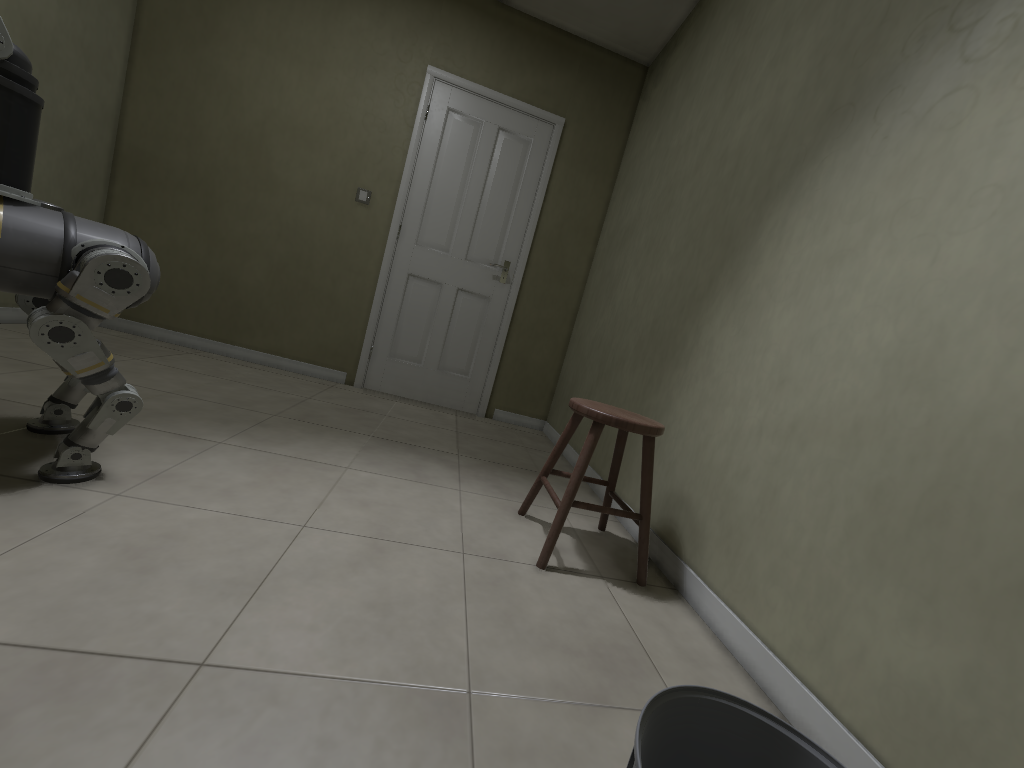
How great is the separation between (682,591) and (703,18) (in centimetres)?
260.6

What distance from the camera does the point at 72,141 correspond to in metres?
2.000

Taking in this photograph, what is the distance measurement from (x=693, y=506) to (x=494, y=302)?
187.5 cm

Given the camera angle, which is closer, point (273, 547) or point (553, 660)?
point (553, 660)

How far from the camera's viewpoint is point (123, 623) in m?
0.597

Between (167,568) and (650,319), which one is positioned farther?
(650,319)

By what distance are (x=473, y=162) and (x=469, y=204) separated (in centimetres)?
25.9

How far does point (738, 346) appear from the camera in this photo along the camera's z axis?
1.161 m

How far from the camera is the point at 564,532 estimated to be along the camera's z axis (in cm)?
131.7

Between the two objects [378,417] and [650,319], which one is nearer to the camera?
[650,319]

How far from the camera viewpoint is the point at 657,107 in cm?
226.5

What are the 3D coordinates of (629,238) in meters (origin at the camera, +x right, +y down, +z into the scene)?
(0.655, -0.811, 2.185)

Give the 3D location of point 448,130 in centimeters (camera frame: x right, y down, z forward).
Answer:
(-40.1, -160.1, 247.5)

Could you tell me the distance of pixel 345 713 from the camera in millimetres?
556

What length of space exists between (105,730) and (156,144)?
297.6 centimetres

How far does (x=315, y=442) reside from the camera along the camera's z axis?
1.496 meters

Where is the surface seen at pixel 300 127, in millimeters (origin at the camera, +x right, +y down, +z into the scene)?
(-1268, -1538, 2349)

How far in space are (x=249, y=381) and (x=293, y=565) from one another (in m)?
1.602

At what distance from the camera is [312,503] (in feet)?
3.512

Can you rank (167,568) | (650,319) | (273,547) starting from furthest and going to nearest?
(650,319), (273,547), (167,568)

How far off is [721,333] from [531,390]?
165.4 cm

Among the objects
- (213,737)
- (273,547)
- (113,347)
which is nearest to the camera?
(213,737)

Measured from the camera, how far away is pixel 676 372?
1.433 meters
